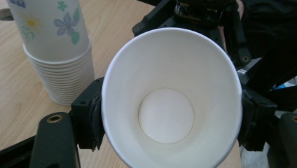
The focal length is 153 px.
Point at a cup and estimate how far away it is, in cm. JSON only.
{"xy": [168, 70], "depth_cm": 11.1}
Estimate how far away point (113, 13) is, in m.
0.414
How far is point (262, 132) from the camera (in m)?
0.071
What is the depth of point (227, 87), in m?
0.084
